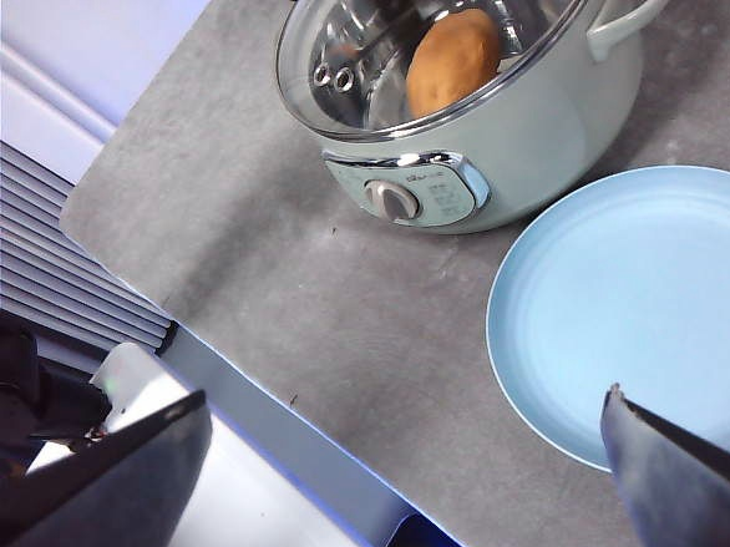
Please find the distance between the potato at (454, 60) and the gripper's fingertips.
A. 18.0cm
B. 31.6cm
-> B.
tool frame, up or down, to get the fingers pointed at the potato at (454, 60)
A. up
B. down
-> A.
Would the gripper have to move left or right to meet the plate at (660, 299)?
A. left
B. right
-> B.
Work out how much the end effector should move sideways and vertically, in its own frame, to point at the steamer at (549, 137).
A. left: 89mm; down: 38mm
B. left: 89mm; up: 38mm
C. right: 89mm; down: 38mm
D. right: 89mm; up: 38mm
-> D.
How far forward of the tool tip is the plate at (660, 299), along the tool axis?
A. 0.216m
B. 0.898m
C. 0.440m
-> A.
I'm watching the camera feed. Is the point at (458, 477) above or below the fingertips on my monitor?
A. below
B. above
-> A.
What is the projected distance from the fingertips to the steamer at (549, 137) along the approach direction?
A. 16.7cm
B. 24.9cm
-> B.
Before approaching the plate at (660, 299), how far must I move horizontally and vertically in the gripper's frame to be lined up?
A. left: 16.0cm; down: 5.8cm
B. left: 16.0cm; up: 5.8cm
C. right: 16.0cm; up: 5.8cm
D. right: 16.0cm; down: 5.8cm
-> D.
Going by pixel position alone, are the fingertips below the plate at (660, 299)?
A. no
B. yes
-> B.
